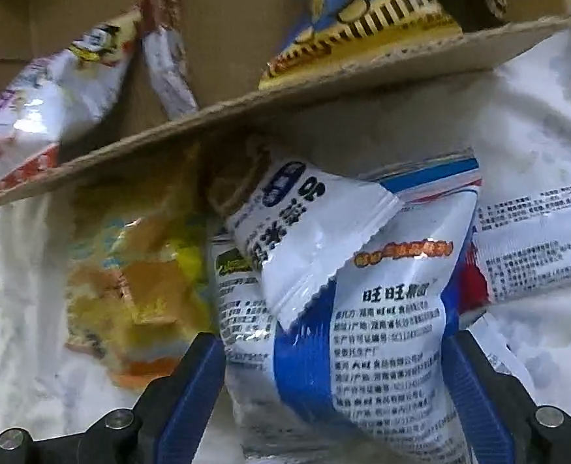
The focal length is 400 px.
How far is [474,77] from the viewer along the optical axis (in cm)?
14.0

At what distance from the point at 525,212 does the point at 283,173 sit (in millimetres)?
83

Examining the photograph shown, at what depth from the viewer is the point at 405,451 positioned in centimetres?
9.8

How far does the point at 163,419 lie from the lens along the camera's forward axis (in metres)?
0.079

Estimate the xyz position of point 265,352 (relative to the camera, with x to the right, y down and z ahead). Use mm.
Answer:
(-6, 34, 110)

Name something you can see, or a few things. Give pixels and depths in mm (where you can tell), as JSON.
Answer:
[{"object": "yellow bag", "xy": [141, 277], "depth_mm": 144}, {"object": "blue-white snack bag", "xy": [369, 343], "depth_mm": 95}, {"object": "box", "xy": [415, 62]}]

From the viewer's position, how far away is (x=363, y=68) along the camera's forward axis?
0.080 m

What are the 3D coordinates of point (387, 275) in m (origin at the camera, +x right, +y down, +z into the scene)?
(0.025, 0.011, 0.098)

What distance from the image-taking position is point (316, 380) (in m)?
0.100

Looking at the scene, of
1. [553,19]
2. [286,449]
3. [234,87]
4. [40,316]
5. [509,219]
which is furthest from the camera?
[40,316]

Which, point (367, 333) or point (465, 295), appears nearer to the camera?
point (367, 333)

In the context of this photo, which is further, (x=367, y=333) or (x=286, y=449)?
(x=286, y=449)

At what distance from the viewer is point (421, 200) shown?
104 mm

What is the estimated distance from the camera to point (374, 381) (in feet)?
0.307

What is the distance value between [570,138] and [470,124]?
0.042 meters

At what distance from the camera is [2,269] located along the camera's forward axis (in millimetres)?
250

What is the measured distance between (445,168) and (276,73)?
2.84 inches

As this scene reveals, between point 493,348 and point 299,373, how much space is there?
74 millimetres
